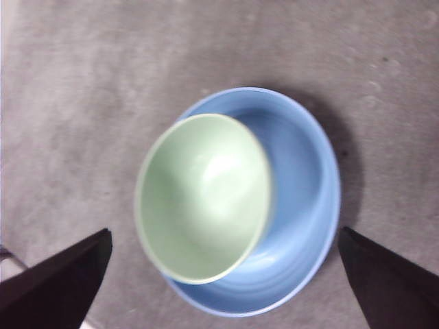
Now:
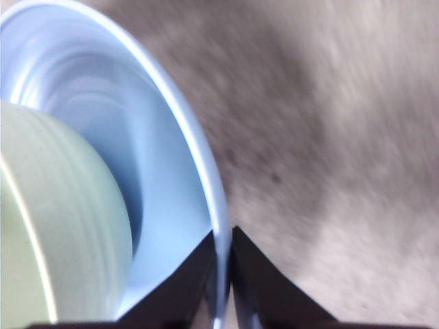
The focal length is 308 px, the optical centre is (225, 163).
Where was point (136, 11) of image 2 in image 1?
[254, 72]
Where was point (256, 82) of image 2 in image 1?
[330, 101]
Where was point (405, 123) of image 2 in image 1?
[413, 112]
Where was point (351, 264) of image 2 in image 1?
[392, 193]
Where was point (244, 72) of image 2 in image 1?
[322, 97]
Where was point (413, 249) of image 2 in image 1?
[427, 176]
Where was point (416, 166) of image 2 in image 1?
[422, 132]
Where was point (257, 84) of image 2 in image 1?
[330, 102]
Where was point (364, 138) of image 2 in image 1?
[393, 122]
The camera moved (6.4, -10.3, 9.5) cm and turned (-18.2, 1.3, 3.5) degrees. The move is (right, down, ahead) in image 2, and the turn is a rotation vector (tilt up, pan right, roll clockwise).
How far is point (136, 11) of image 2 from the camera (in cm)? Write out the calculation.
In image 1: (254, 72)
Lens distortion: small
With the camera's turn undone = (254, 72) rotated by (18.2, -1.3, -3.5) degrees = (241, -51)
Parallax in x = 241 - 136 = 105 px
Pixels from centre = 241 - 225 = 16 px
Depth = (focal length * move right - pixels from centre * move ahead) / parallax = (308 * 6.4 - 16 * 9.5) / 105 = (1971.2 - 152) / 105 = 1819.2 / 105 = 17.3 cm
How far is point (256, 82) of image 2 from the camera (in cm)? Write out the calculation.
In image 1: (330, 101)
Lens distortion: small
With the camera's turn undone = (330, 101) rotated by (18.2, -1.3, -3.5) degrees = (328, -18)
Parallax in y = -18 - 82 = -100 px
Pixels from centre = -18 - 163 = -181 px
Depth = (focal length * move down - pixels from centre * move ahead) / parallax = (308 * (-10.3) - (-181) * 9.5) / (-100) = (-3172.4 - (-1719.5)) / (-100) = -1452.9 / (-100) = 14.5 cm
